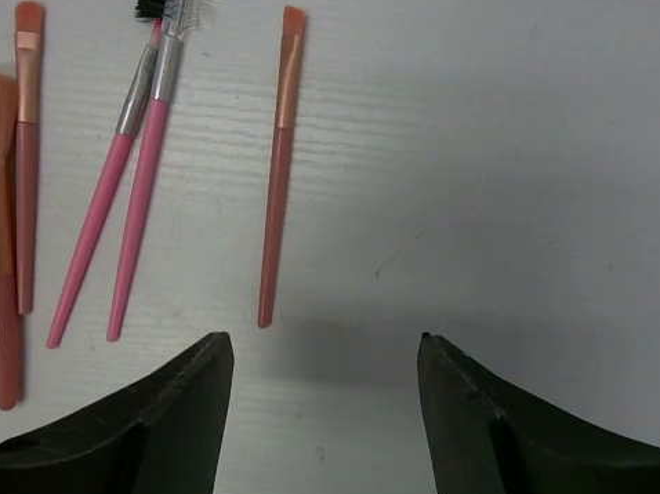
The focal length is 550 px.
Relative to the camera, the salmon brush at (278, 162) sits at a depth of 7.0 in.
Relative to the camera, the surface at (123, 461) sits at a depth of 2.9 in.
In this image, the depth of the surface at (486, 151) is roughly 6.9 in.
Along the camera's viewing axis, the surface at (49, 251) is 7.4 in out.
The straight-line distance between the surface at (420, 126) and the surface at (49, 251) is 5.2 in.
